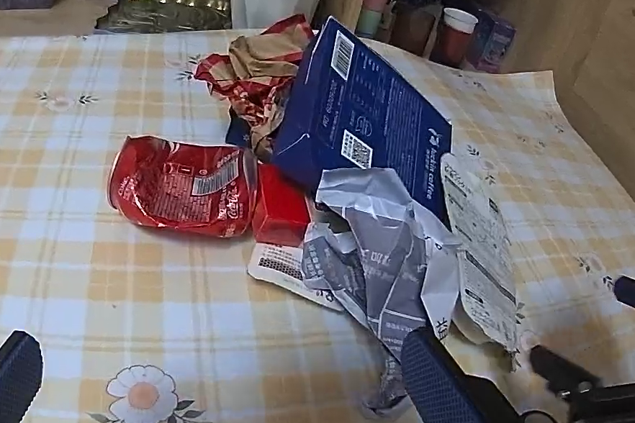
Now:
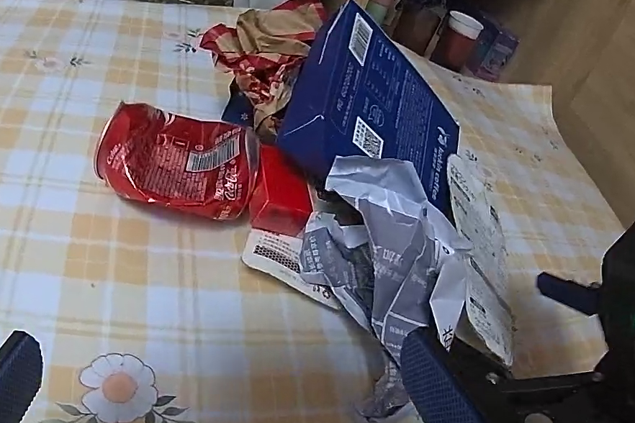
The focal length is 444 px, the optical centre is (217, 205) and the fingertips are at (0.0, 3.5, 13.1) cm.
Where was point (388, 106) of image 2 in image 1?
[375, 116]
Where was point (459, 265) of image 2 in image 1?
[449, 259]
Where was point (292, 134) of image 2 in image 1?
[284, 152]
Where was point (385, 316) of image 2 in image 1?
[380, 313]
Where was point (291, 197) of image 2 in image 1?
[289, 211]
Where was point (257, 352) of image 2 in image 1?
[268, 356]
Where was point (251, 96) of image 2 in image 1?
[247, 118]
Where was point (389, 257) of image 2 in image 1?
[377, 258]
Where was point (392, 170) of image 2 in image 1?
[375, 178]
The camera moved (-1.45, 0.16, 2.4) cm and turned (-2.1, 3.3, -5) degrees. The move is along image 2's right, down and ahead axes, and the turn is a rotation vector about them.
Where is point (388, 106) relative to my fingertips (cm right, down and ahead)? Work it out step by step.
Match in image 1: (375, 116)
Lens distortion: too large to triangulate
Depth ≈ 28.1 cm
Right of the camera ≈ 11.6 cm
Down from the camera ≈ -6.7 cm
From the fingertips = (right, down, depth) − fingertips = (11.6, -6.7, 28.1) − (0.0, 3.5, 13.1) = (11.6, -10.2, 15.0) cm
Between the fingers? no
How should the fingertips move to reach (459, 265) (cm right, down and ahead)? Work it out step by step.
Match in image 1: (449, 259)
Lens distortion: too large to triangulate
Depth ≈ 20.5 cm
Right of the camera ≈ 12.6 cm
Down from the camera ≈ 3.1 cm
From the fingertips = (right, down, depth) − fingertips = (12.6, 3.1, 20.5) − (0.0, 3.5, 13.1) = (12.6, -0.4, 7.4) cm
Between the fingers? no
